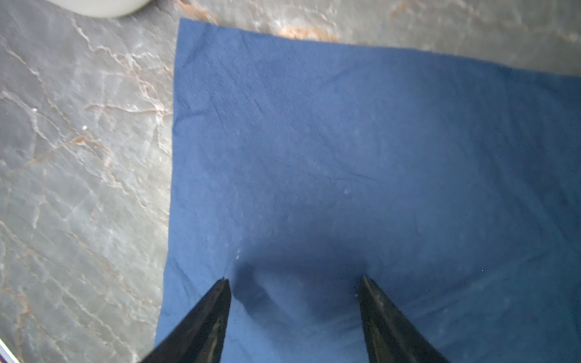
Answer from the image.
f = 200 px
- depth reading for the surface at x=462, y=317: 3 in
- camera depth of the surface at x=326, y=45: 3 in
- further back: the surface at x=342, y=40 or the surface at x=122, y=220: the surface at x=122, y=220
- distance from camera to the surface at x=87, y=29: 4 in
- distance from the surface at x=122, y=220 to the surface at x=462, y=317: 7 in
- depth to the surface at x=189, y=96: 4 in
